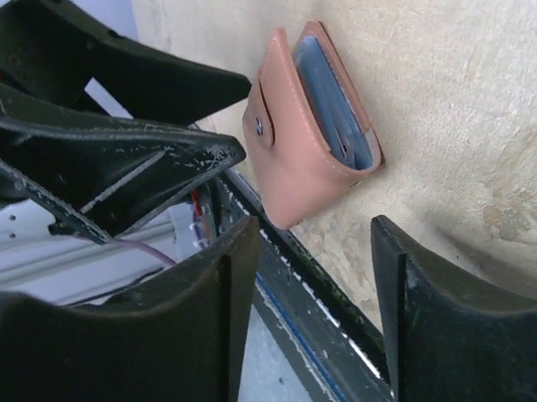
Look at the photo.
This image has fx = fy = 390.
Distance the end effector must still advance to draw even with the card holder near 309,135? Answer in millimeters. 29 mm
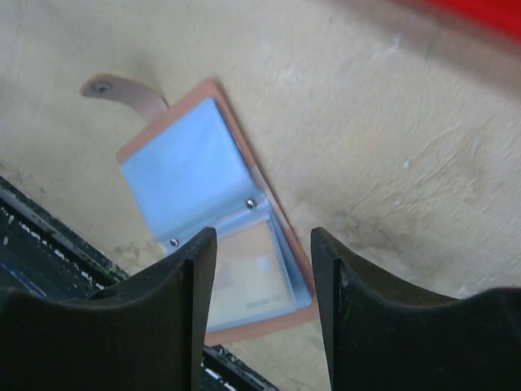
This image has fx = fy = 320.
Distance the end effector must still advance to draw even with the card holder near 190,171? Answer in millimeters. 62 mm
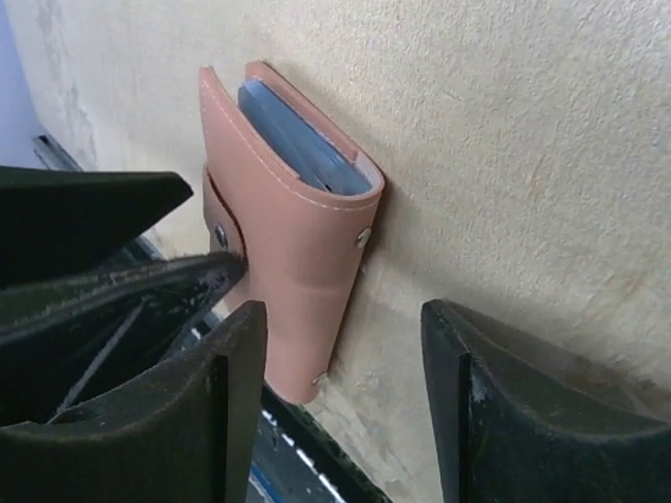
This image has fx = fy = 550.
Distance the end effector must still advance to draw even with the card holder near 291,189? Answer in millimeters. 19 mm
